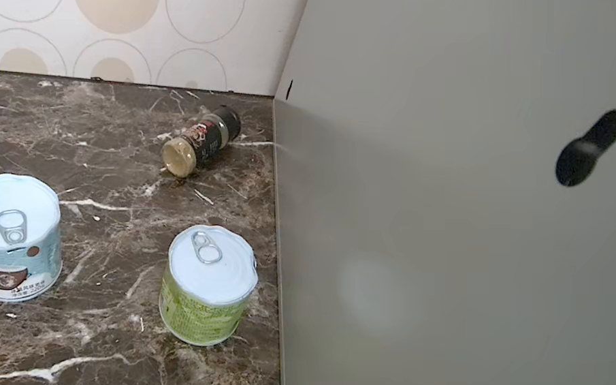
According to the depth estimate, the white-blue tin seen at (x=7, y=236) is 30 centimetres from the camera.
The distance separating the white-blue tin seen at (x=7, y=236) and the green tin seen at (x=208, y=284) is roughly 15 centimetres.
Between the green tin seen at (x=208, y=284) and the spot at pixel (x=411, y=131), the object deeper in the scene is the green tin seen at (x=208, y=284).
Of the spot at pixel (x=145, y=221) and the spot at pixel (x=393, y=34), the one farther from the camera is the spot at pixel (x=145, y=221).
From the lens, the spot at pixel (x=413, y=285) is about 23 centimetres away.
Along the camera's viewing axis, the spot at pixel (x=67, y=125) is 49 centimetres out.
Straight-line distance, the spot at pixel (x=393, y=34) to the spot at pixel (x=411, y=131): 8 centimetres.
